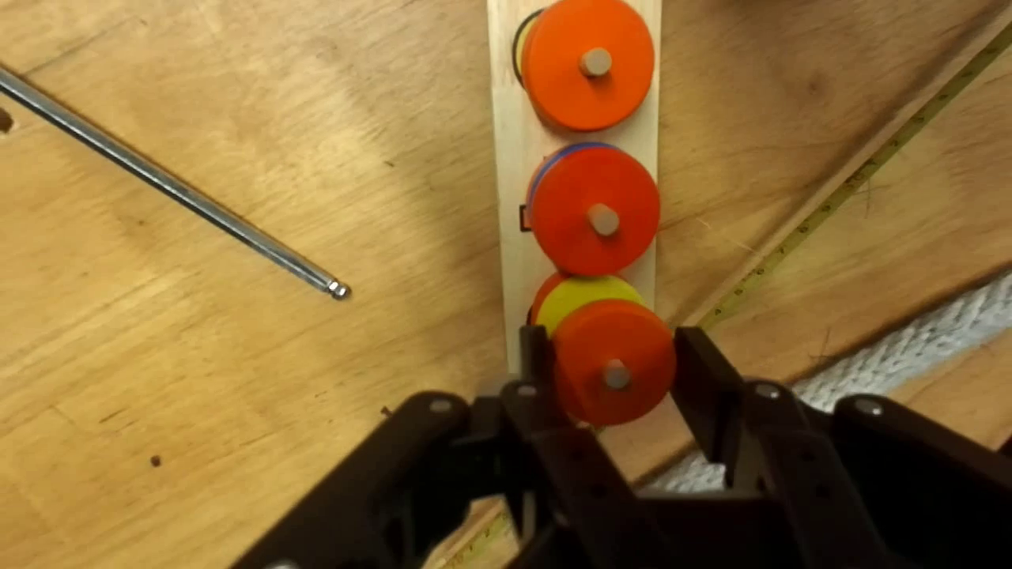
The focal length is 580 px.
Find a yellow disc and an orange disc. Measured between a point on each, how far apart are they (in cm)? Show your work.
Yellow disc: pixel (578, 291), depth ≈ 17.8 cm
Orange disc: pixel (588, 46), depth ≈ 15.7 cm
Gap in the image plane ≈ 6.7 cm
Depth gap = 17.8 - 15.7 = 2.1 cm
Straight-line distance = √(gap in the image plane² + depth gap²) = √(6.7² + 2.1²) = 7.0 cm
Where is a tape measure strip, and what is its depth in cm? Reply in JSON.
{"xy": [827, 208], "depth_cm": 21.0}
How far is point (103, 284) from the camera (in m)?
0.210
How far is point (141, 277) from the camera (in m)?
0.211
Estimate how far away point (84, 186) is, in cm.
20.3
